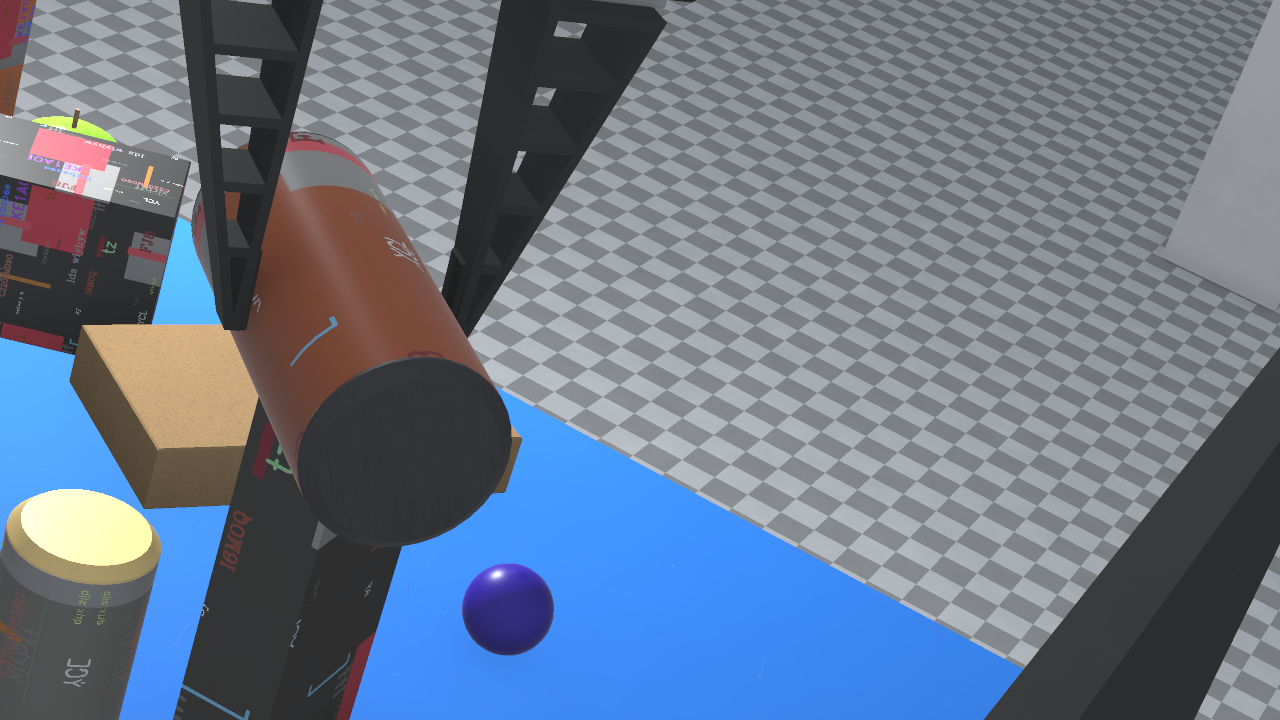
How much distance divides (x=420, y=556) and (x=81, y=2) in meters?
2.234

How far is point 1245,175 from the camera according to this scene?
352.0 cm

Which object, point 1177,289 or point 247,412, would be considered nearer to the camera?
point 247,412

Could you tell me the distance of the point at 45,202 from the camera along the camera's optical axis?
1.229m

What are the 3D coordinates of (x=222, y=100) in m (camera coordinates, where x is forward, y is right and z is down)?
(0.643, -0.100, -0.062)

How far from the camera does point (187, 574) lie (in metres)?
1.143

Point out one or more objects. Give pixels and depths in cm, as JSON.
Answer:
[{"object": "ball", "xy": [508, 609], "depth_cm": 113.6}]

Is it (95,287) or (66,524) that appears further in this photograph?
(95,287)

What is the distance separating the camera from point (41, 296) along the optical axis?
1.253 meters

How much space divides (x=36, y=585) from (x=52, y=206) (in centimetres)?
37.0

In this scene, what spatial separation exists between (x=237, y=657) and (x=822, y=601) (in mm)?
370

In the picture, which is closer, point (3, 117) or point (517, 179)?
point (517, 179)

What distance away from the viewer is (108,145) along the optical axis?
128.0 centimetres

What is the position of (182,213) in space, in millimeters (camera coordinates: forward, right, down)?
(2896, -496, -159)

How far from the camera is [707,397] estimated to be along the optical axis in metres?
2.886

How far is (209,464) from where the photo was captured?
1178 mm

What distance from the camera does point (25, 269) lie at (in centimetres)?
124.6

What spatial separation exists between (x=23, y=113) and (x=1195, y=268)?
1.564 meters
